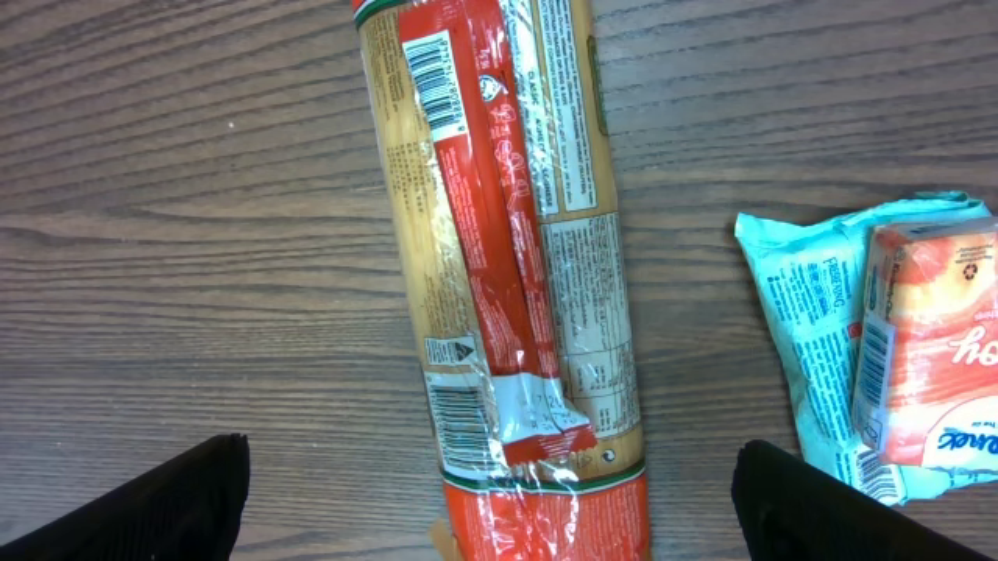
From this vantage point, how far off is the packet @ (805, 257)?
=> Around 6.7in.
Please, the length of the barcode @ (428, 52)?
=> Around 1.3in.
